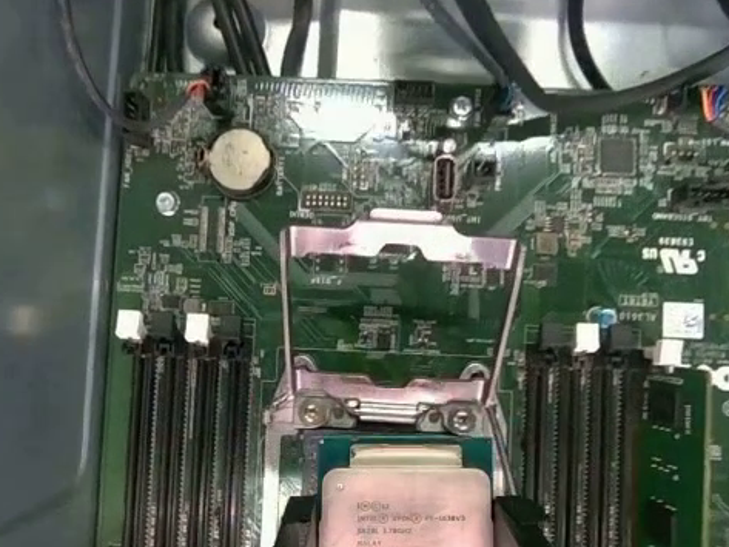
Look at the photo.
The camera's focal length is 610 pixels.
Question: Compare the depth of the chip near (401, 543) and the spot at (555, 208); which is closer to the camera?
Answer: The chip near (401, 543)

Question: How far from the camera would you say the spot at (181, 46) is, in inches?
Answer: ~8.7 inches

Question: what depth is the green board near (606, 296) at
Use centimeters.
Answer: ~19.6 centimeters

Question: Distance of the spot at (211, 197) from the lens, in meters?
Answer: ~0.201 meters

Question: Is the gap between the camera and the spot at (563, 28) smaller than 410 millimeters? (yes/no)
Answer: Yes

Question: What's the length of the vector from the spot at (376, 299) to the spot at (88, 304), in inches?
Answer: ~3.5 inches

